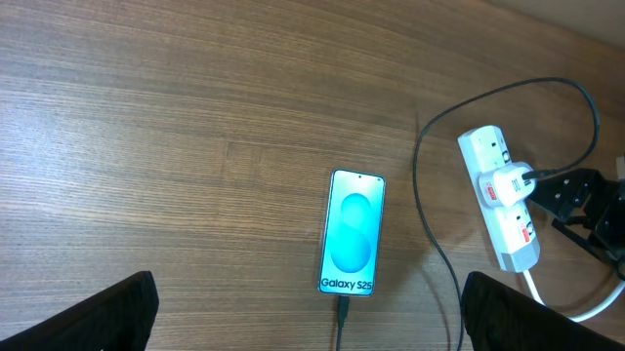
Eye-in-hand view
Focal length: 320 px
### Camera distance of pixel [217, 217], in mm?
344 millimeters.

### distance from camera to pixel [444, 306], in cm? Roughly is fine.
42 centimeters.

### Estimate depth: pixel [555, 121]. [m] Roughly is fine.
0.52 meters.

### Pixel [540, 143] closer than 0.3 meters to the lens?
No.

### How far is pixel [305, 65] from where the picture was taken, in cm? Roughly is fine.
39 centimeters.

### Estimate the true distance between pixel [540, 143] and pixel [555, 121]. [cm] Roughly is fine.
6 centimeters.

